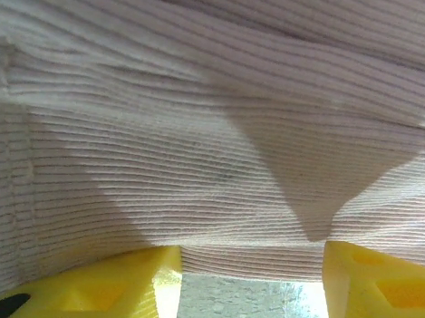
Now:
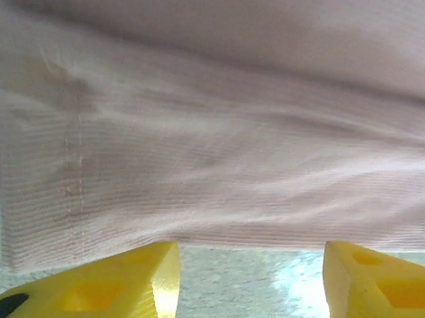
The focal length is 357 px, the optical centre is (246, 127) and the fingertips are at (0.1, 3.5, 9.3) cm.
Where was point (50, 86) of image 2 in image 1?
out of view
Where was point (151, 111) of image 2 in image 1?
[135, 101]
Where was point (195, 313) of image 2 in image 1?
out of view
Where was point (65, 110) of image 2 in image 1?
out of view
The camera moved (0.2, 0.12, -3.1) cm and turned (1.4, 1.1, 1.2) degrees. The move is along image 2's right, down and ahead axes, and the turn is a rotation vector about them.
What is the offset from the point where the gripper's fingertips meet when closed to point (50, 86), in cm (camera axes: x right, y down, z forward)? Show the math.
Same point in image 1: out of view, so can't triangulate
Depth by eye ≈ 8.3 cm
Right of the camera = (x - centre x) · depth / focal length = (50 - 246) · 8.3 / 357 = -4.6 cm
Down from the camera = (y - centre y) · depth / focal length = (86 - 127) · 8.3 / 357 = -1.0 cm
From the fingertips = (right, down, depth) - fingertips = (-4.6, -1.0, 8.3) - (0.1, 3.5, 9.3) = (-4.7, -4.5, -1.0) cm
Between the fingers? no
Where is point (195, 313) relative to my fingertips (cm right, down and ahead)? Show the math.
Same point in image 1: out of view, so can't triangulate
Depth by eye ≈ 16.7 cm
Right of the camera = (x - centre x) · depth / focal length = (195 - 246) · 16.7 / 357 = -2.4 cm
Down from the camera = (y - centre y) · depth / focal length = (313 - 127) · 16.7 / 357 = 8.7 cm
From the fingertips = (right, down, depth) - fingertips = (-2.4, 8.7, 16.7) - (0.1, 3.5, 9.3) = (-2.5, 5.2, 7.4) cm
Between the fingers? no
